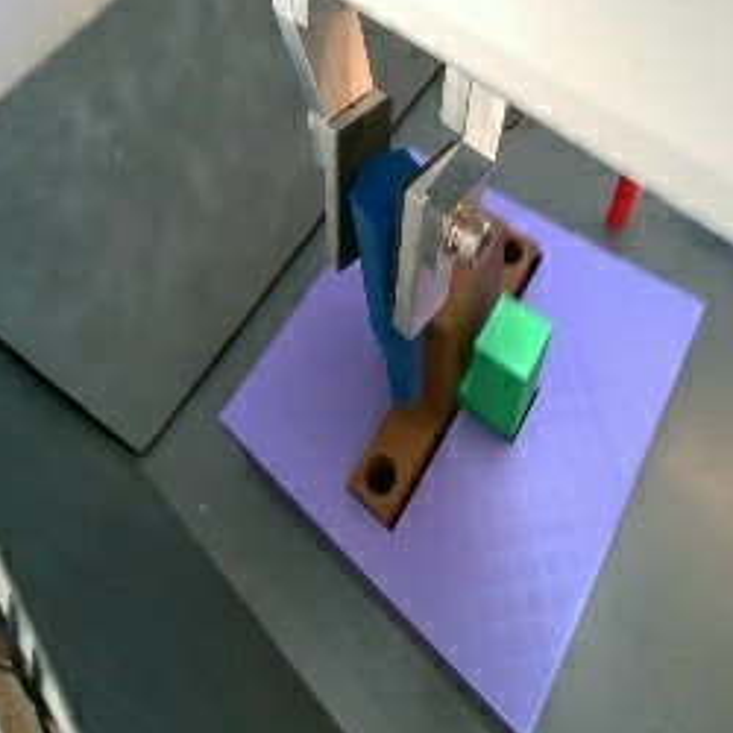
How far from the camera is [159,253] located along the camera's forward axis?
1.214 ft

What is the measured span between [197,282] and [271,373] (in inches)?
4.52

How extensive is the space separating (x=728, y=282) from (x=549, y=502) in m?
0.23

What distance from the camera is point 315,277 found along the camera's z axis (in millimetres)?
422

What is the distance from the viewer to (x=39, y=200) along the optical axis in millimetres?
329

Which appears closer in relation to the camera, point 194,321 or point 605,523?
point 605,523

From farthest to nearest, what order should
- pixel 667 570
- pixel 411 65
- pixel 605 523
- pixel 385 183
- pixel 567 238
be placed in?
pixel 411 65 → pixel 567 238 → pixel 667 570 → pixel 605 523 → pixel 385 183

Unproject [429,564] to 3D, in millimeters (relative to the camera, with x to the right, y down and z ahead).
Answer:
(35, 83, 258)

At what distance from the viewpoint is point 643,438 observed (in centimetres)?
26.8

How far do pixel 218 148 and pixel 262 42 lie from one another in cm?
8.6

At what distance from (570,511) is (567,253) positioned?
14.1 cm

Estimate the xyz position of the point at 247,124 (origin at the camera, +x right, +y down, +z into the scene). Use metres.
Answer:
(-0.105, -0.161, 0.402)

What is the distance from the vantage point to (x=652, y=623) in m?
0.28

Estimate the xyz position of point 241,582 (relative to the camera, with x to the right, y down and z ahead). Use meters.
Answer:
(-0.088, 0.115, 0.322)

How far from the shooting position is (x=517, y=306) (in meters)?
0.25

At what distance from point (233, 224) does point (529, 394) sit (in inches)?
10.64

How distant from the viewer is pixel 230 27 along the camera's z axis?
1.288ft

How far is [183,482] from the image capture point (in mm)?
359

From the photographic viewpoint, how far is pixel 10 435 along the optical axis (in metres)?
0.27

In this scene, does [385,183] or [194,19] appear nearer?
[385,183]

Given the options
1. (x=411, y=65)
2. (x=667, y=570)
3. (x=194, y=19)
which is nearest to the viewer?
(x=667, y=570)

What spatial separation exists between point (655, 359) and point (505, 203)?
13.3 cm

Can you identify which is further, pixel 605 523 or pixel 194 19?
pixel 194 19
